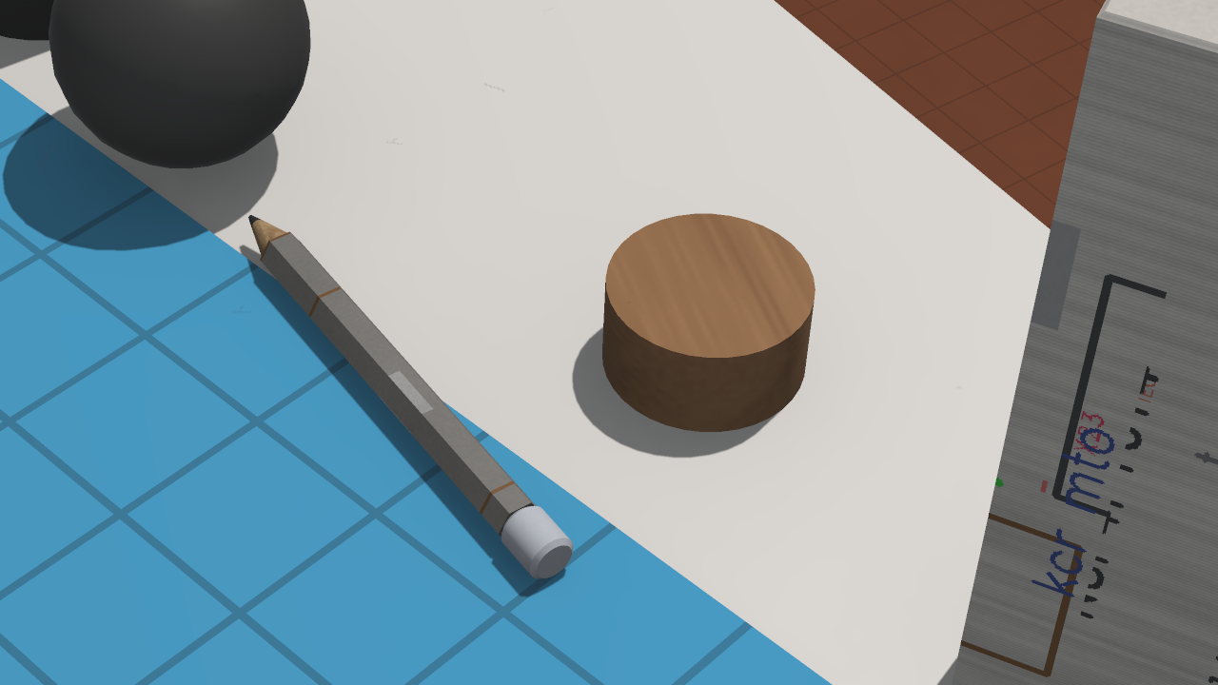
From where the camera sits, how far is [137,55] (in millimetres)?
517

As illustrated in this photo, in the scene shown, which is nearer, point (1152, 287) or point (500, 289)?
point (1152, 287)

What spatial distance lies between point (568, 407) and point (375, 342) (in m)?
0.042

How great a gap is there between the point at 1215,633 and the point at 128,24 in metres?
0.259

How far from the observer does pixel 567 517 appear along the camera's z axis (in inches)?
19.16

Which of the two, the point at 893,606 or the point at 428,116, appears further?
the point at 428,116

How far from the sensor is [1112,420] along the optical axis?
36.9 cm

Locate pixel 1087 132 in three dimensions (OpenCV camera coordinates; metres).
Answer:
(0.065, -0.029, 0.337)

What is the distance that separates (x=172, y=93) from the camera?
520mm

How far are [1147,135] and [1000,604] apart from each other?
103 millimetres

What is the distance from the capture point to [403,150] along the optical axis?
0.566m

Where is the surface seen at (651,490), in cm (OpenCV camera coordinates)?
(0.8, 3.0, 49.5)

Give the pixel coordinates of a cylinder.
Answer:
[707,322]

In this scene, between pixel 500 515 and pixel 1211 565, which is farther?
pixel 500 515

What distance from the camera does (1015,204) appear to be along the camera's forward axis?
0.560 metres

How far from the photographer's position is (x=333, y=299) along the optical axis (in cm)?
51.5

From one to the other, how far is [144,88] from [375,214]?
61mm

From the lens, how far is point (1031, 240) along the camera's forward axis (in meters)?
0.552
